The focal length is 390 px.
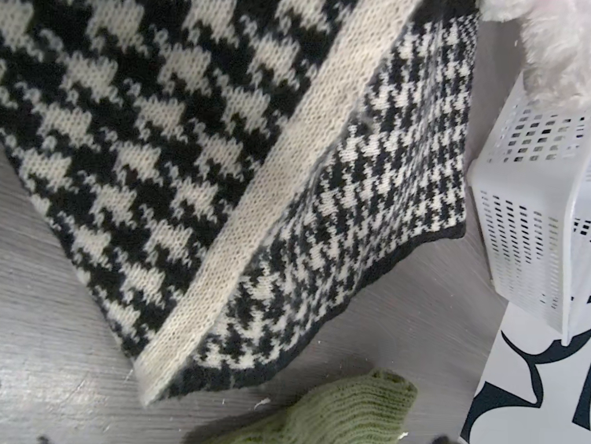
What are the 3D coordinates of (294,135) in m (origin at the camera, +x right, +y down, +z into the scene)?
(-0.001, -0.028, 0.140)

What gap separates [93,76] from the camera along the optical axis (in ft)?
0.399

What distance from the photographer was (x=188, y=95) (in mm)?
134

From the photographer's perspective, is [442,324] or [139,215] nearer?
[139,215]

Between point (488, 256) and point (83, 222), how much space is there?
57.4cm

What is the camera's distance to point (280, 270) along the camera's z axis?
197 millimetres

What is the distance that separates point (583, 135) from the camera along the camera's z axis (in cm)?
39.6

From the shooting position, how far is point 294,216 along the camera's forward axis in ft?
0.639

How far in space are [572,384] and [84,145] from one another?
0.839 m

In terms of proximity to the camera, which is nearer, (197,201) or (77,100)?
(77,100)

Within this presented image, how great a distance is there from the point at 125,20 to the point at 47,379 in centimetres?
14.2

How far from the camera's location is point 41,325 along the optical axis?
0.149 metres

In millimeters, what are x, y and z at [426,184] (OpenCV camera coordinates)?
(108, -29, 357)

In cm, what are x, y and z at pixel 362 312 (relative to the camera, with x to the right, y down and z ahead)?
(5.8, 7.7, 35.8)

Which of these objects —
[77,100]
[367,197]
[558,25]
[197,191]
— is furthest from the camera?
[558,25]

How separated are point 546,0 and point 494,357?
0.611 metres

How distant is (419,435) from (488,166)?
13.75 inches

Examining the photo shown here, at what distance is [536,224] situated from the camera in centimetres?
42.9

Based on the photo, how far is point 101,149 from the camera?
13.1cm

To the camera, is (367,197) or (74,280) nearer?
(74,280)

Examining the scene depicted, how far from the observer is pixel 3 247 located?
5.28 inches

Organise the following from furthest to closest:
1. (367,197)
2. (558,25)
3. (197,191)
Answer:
(558,25)
(367,197)
(197,191)

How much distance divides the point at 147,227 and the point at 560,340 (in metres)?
0.815
